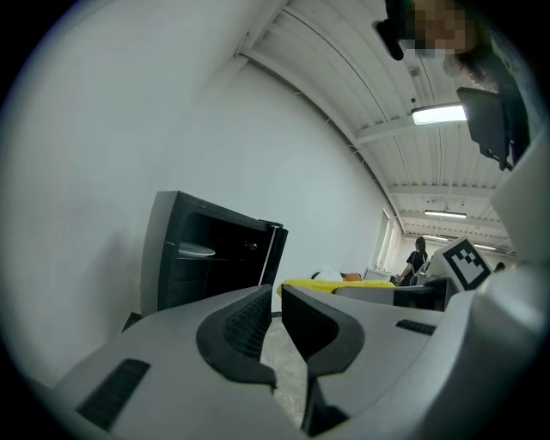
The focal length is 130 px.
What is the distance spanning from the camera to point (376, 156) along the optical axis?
1966 mm

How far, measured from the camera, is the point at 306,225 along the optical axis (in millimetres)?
1431

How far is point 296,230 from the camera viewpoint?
1.368 m

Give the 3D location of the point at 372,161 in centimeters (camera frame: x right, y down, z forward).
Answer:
(187.6, -115.5, 201.6)

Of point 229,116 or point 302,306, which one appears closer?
point 302,306

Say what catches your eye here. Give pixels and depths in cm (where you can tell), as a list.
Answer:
- corn [321, 284]
- fridge [206, 249]: 43.9 cm

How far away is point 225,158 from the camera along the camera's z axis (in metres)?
0.942

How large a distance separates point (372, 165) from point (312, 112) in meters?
1.571

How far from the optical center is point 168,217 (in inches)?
8.83

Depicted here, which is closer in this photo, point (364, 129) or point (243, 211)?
point (243, 211)

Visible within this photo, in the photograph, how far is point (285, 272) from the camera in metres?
1.346

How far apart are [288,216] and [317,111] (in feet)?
4.999

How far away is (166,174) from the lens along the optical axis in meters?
0.725

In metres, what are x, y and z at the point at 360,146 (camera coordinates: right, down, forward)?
(1.397, -1.219, 1.718)

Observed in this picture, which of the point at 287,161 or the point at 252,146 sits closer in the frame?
the point at 252,146

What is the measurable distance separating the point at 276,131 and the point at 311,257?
1454 millimetres

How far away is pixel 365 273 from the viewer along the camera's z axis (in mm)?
2538

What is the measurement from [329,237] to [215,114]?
1850 mm
